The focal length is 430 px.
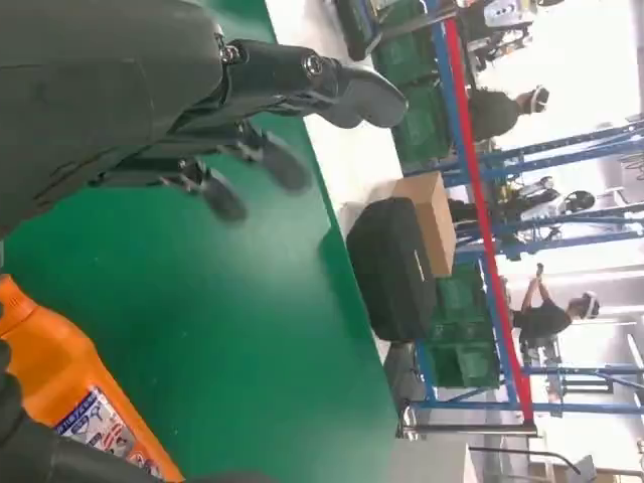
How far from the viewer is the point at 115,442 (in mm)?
246

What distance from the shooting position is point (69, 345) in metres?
0.234

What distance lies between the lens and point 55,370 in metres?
0.223

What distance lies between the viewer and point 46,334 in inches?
8.84

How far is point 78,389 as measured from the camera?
0.233 meters
